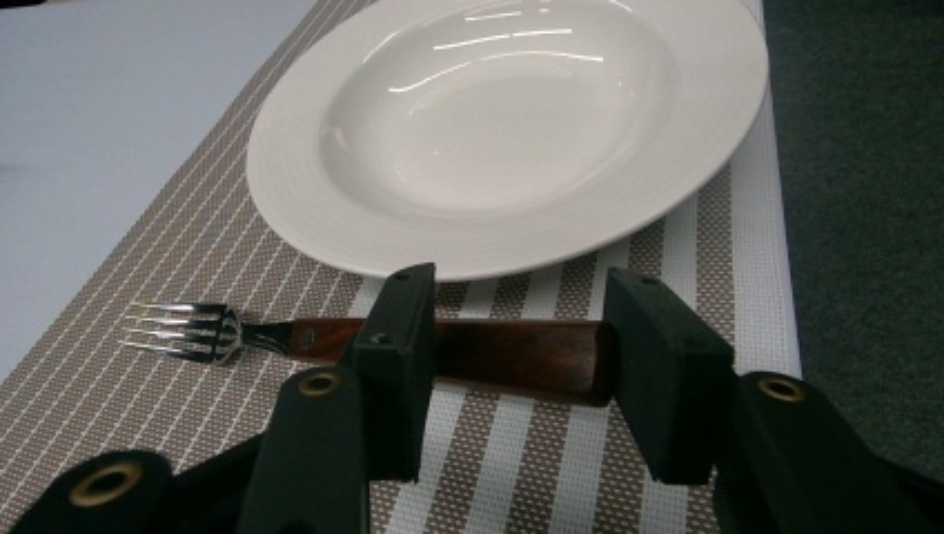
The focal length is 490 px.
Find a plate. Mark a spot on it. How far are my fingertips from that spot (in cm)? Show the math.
Where the fingertips would meet: at (509, 295), depth ≈ 11.2 cm
Plate: at (502, 123), depth ≈ 23.2 cm
Forward = object depth - fingertip depth = 23.2 - 11.2 = 12.0 cm
Right of the fingertips ≈ 0.6 cm
Down from the fingertips ≈ -7.5 cm
Distance = √(forward² + right² + down²) = √(12.0² + 0.6² + (-7.5)²) = 14.2 cm
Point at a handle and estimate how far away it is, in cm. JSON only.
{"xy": [490, 352], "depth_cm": 10.1}
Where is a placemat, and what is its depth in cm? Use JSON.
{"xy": [145, 268], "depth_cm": 23.7}
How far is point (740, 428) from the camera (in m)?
0.064
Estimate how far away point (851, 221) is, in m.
1.031
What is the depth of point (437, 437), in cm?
15.5
